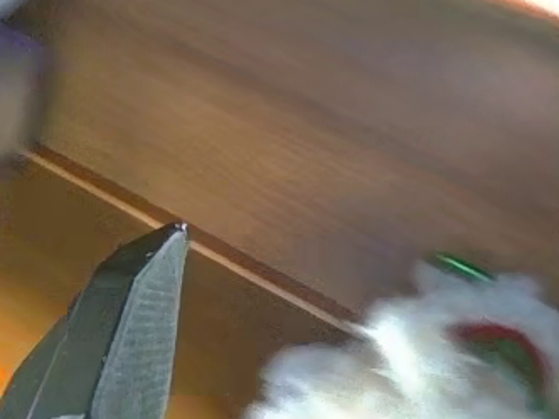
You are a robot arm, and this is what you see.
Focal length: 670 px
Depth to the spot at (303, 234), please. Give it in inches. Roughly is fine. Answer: 14 inches from the camera.
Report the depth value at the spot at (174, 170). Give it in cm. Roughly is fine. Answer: Roughly 38 centimetres from the viewpoint.
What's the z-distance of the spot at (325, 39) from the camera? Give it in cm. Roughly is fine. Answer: Its depth is about 32 centimetres.
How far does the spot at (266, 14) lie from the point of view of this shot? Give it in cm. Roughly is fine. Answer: Estimated at 33 centimetres.
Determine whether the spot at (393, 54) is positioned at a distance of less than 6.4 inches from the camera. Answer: no
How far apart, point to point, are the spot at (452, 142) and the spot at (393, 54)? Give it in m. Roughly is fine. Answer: Roughly 0.05 metres in a straight line.
